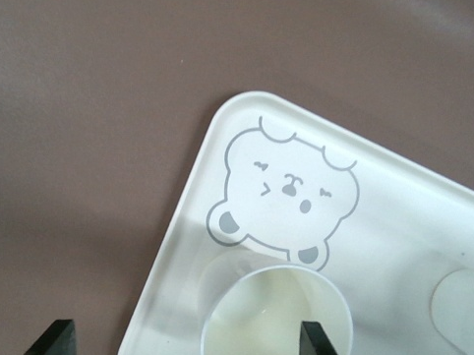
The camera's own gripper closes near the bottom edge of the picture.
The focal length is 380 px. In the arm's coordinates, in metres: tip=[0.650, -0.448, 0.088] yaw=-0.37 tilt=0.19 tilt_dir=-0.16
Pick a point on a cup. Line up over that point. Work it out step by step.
Cup: at (258, 297)
Going straight down, the gripper lands at: (172, 287)
Error right in the picture ≈ 0.057 m
Error up in the picture ≈ -0.010 m
Picture right, in the arm's axes = (cos(yaw), sin(yaw)) = (cos(-0.37), sin(-0.37)) = (0.932, -0.362)
Picture up, in the arm's axes = (-sin(yaw), cos(yaw)) = (0.362, 0.932)
Move = error right * picture right + error up * picture up = 0.057 * (0.932, -0.362) + (-0.010) * (0.362, 0.932) = (0.050, -0.030) m
Target = tip + move = (0.650, -0.448) + (0.050, -0.030) = (0.700, -0.478) m
Distance to move = sqrt(0.050^2 + (-0.030)^2) = 0.058 m
Lined up already (within 0.02 m)? 0.058 >= 0.02, so no
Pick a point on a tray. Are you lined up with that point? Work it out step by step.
Tray: at (285, 184)
Going straight down, the gripper lands at: (172, 287)
Error right in the picture ≈ 0.079 m
Error up in the picture ≈ 0.066 m
Picture right, in the arm's axes = (cos(yaw), sin(yaw)) = (cos(-0.37), sin(-0.37)) = (0.932, -0.362)
Picture up, in the arm's axes = (-sin(yaw), cos(yaw)) = (0.362, 0.932)
Move = error right * picture right + error up * picture up = 0.079 * (0.932, -0.362) + 0.066 * (0.362, 0.932) = (0.098, 0.033) m
Target = tip + move = (0.650, -0.448) + (0.098, 0.033) = (0.748, -0.415) m
Distance to move = sqrt(0.098^2 + 0.033^2) = 0.103 m
Lined up (within 0.02 m)? 0.103 >= 0.02, so no
